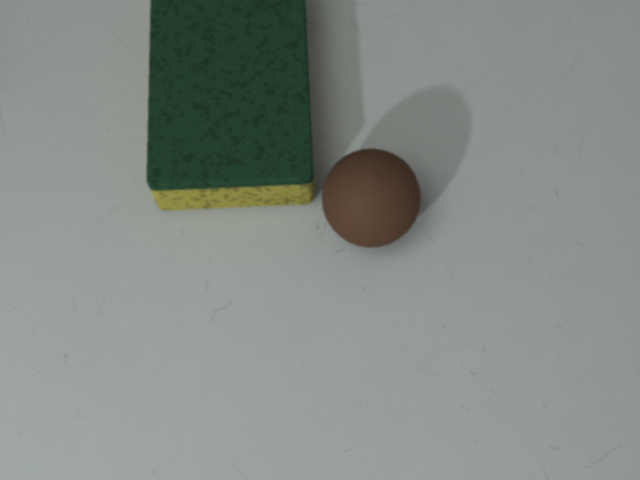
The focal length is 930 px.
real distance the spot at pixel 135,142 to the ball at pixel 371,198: 11.5 cm.
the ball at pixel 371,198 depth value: 35.3 cm.
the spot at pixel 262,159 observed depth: 37.0 cm.
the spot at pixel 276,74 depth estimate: 38.4 cm.
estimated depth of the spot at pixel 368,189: 35.3 cm.
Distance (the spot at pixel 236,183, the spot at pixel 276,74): 5.1 cm.
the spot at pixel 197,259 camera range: 38.4 cm.
